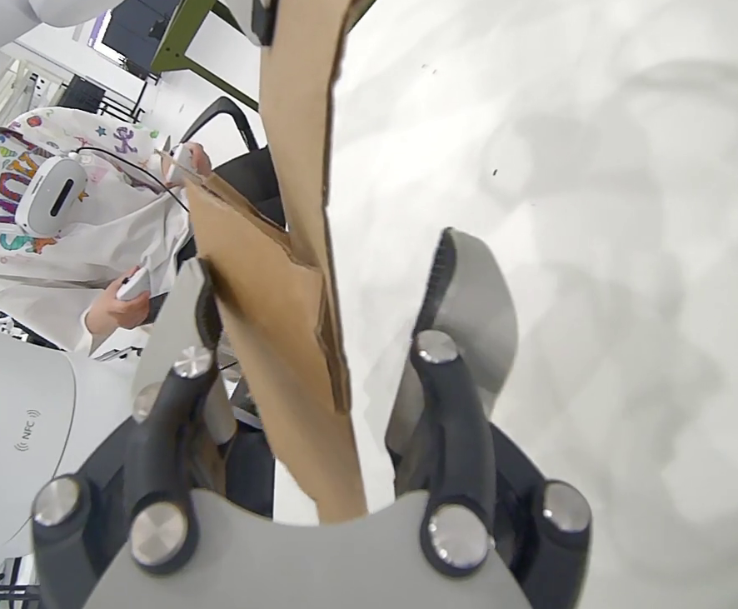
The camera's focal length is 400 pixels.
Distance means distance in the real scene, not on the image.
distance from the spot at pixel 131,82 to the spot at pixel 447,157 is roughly 540.1 centimeters
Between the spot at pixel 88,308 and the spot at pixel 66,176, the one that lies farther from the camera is the spot at pixel 88,308.
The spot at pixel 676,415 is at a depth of 18.5 centimeters.
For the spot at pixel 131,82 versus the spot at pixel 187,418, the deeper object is the spot at pixel 131,82.
